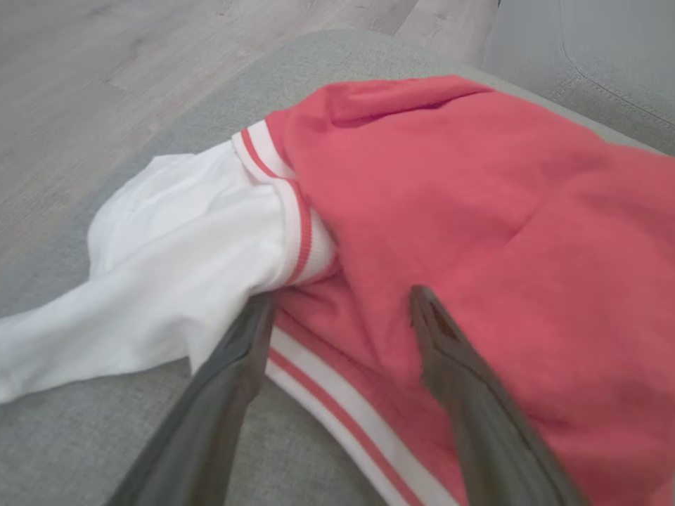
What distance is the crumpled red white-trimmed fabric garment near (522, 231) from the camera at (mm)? ~102 mm
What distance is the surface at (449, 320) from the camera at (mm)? ~85 mm
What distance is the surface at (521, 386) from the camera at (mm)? ~83 mm
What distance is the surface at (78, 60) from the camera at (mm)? ~729 mm
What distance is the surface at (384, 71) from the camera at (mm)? ~241 mm
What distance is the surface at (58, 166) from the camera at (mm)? ~578 mm
